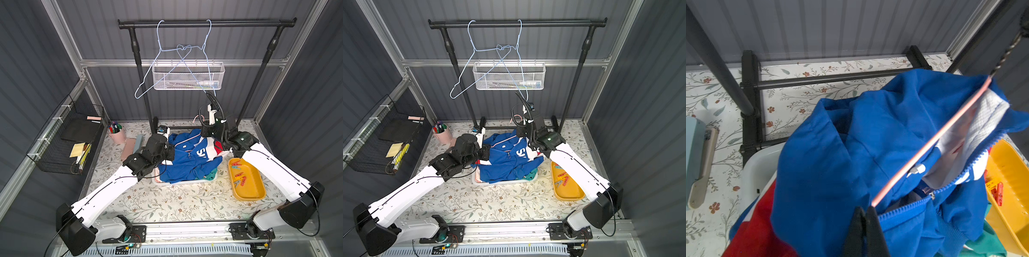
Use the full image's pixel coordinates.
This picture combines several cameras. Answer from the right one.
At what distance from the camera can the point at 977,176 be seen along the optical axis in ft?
0.67

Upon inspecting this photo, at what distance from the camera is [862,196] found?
0.11 meters

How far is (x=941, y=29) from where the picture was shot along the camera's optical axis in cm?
60.6

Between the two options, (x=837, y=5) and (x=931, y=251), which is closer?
(x=931, y=251)

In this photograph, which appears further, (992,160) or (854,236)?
(992,160)

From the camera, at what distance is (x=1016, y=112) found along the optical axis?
153 mm

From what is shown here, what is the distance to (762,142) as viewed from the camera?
0.33 m

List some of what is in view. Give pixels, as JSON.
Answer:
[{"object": "pink hanger", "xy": [930, 143]}, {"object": "blue jacket", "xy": [833, 155]}]

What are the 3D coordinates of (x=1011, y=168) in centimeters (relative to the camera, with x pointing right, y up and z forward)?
(42.4, -10.3, 41.9)

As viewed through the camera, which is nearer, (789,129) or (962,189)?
(962,189)

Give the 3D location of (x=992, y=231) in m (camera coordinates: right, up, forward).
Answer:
(0.206, -0.147, 0.235)

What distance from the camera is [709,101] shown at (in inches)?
15.14

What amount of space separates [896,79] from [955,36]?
0.65m

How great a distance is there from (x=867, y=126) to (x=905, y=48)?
58.8cm

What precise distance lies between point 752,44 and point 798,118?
247mm

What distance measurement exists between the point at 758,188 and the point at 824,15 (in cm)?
43.3

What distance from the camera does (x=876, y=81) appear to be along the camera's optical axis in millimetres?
522

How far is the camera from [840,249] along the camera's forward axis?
9.5 cm
